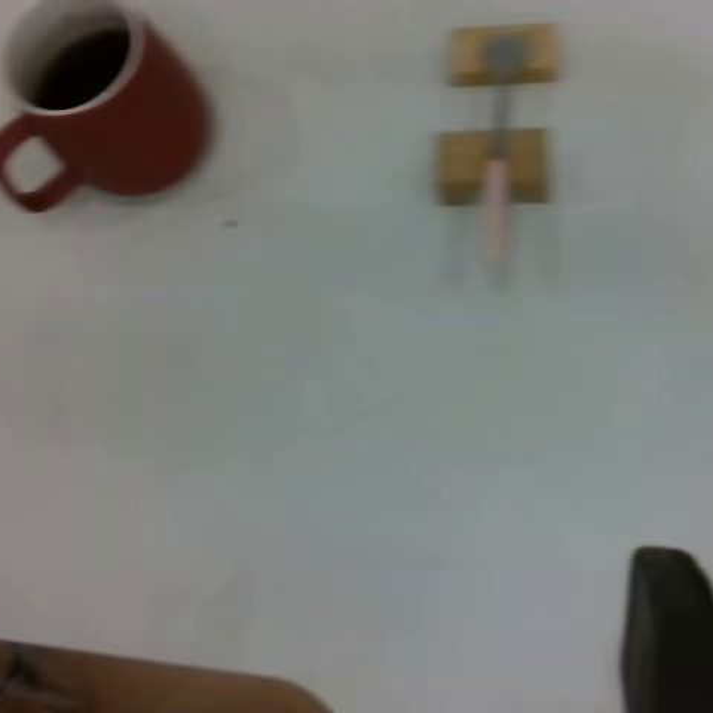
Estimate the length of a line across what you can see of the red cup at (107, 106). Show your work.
Real size ~ 10.7 cm
Edges: (18, 106), (207, 106)
Size in the image = 207 - 18 = 189 px
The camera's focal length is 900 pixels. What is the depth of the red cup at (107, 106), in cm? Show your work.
Depth = focal length * real size / size in the image = 900 * 10.7 / 189 = 51.0 cm
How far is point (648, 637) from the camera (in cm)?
10.0
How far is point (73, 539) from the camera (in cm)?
49.5
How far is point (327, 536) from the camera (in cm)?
47.7
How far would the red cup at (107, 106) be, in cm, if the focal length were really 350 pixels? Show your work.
Depth = focal length * real size / size in the image = 350 * 10.7 / 189 = 19.8 cm
